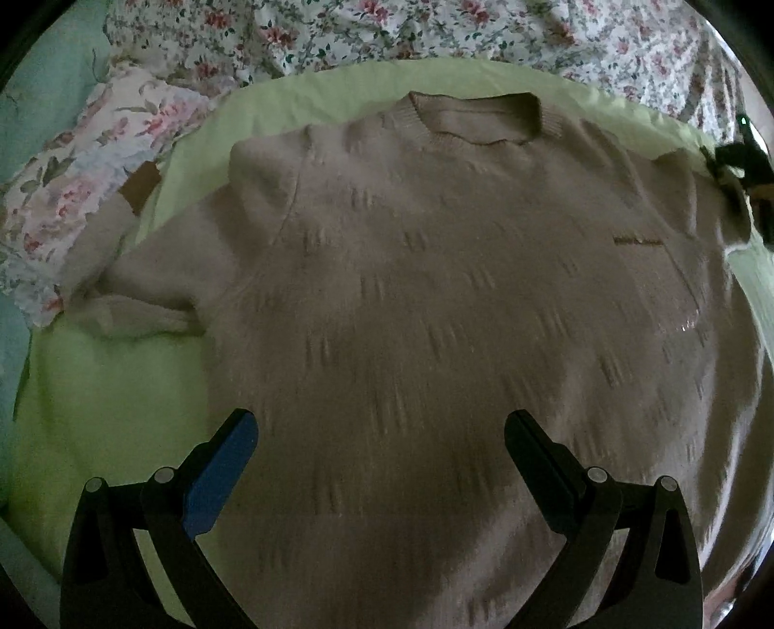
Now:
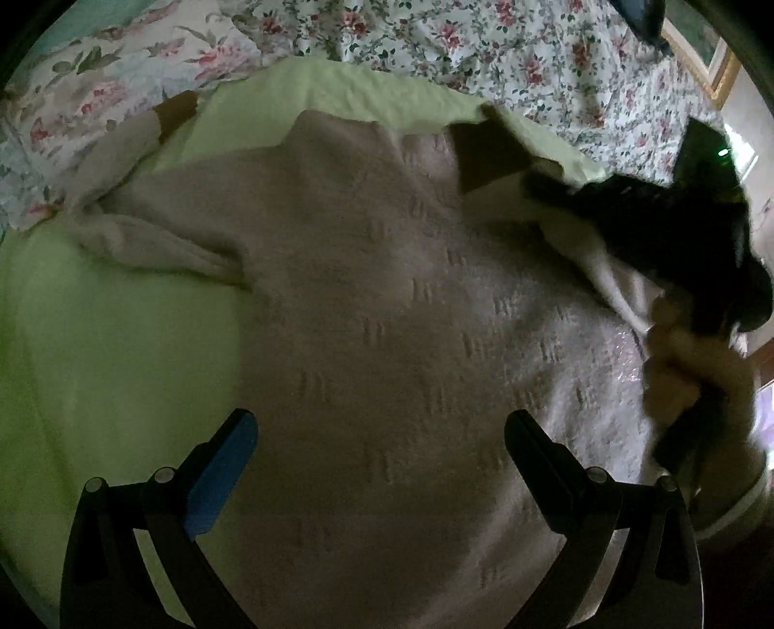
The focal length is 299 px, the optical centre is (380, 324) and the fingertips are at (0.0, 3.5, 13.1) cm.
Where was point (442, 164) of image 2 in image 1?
[393, 141]
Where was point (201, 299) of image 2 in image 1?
[180, 354]
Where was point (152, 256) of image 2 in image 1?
[134, 326]
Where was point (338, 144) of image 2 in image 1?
[268, 165]
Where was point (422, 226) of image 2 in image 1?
[368, 217]
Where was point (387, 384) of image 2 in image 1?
[336, 404]
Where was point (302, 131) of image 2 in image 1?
[235, 165]
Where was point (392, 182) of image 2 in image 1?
[329, 182]
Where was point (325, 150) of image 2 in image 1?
[257, 175]
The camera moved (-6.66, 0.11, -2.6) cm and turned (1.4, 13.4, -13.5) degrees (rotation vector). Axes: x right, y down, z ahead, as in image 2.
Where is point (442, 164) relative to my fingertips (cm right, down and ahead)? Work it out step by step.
Match in image 1: (393, 141)
Lens distortion: large, but it mostly cancels out here
With the camera's turn undone = (393, 141) rotated by (-1.4, -13.4, 13.5) degrees = (365, 151)
Disparity in x = 365 − 442 = -77 px
Pixels from centre = 365 − 380 = -15 px
Depth = (focal length × move right − pixels from centre × move ahead) / disparity = (299 × (-6.66) − (-15) × (-2.6)) / (-77) = (-1991.34 − 39) / (-77) = -2030.34 / (-77) = 26.4 cm
Right of the camera ≈ 6.1 cm
Down from the camera ≈ -16.0 cm
From the fingertips = (right, down, depth) − fingertips = (6.1, -16.0, 26.4) − (0.0, 3.5, 13.1) = (6.1, -19.5, 13.3) cm
Would closing now pinch that exact spot? no
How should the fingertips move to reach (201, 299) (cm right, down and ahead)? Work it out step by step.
Match in image 1: (180, 354)
Lens distortion: too large to triangulate
Depth ≈ 16.3 cm
Right of the camera ≈ -11.2 cm
Down from the camera ≈ -1.6 cm
From the fingertips = (right, down, depth) − fingertips = (-11.2, -1.6, 16.3) − (0.0, 3.5, 13.1) = (-11.2, -5.1, 3.2) cm
Would closing now pinch that exact spot? no
